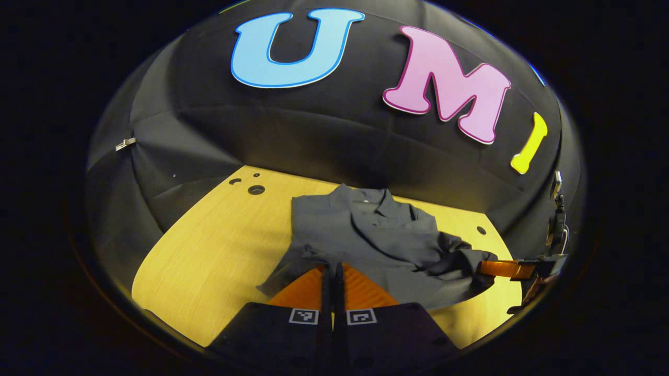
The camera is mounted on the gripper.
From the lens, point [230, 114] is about 37.4 centimetres away.
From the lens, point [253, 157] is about 51.5 centimetres away.
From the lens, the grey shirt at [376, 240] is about 33.7 centimetres away.
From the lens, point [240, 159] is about 52.4 centimetres away.
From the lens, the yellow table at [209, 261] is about 22.8 centimetres away.
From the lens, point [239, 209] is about 37.6 centimetres away.
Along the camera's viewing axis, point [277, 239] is 32.5 centimetres out.
